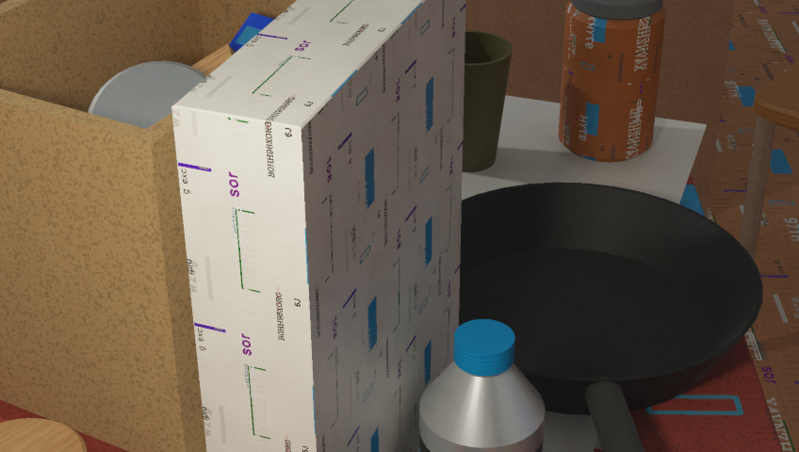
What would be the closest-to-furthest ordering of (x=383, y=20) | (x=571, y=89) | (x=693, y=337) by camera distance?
1. (x=383, y=20)
2. (x=693, y=337)
3. (x=571, y=89)

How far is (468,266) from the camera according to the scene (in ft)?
3.190

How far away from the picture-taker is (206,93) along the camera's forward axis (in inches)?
20.66

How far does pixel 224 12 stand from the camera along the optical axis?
0.997 meters

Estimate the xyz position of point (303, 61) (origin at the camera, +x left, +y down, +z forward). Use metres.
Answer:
(0.039, -0.067, 0.550)

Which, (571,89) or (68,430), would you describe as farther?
(571,89)

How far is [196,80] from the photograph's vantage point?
80.9 cm

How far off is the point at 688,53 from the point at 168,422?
179.3 centimetres

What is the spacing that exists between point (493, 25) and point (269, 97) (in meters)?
1.894

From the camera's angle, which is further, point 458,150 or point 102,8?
point 102,8

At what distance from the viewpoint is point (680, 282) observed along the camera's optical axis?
3.144ft

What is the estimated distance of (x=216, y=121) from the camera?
51.2 centimetres

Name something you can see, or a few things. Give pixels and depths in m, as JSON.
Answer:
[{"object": "pan", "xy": [605, 295], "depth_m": 0.945}]

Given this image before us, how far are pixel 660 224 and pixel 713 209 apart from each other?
167.6 centimetres

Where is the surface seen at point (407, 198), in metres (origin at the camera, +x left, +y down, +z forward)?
(-0.004, -0.013, 0.637)

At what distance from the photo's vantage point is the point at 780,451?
31.90 inches

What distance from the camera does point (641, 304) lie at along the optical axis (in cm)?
93.5

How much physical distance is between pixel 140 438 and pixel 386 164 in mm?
292
